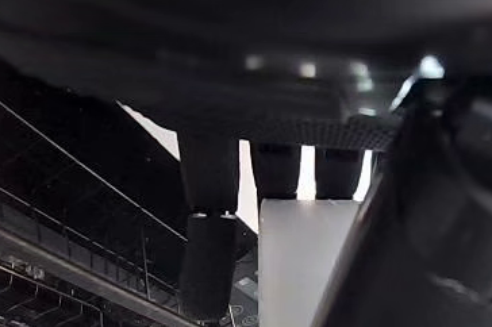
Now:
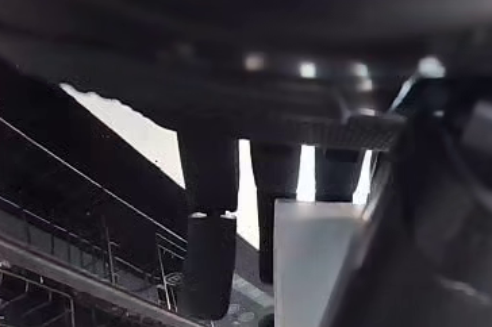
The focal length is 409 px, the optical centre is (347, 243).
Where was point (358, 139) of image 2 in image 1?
on the gripper
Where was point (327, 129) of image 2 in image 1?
on the gripper
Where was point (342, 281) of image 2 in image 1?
on the gripper
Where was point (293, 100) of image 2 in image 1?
on the gripper
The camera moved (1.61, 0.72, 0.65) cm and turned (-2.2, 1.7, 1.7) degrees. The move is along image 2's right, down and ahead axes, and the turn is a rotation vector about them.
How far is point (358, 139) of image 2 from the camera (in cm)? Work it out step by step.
In image 1: it moves with the camera, so can't triangulate
Depth ≈ 7.2 cm
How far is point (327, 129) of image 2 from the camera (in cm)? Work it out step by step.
In image 1: it moves with the camera, so can't triangulate
Depth ≈ 7.0 cm
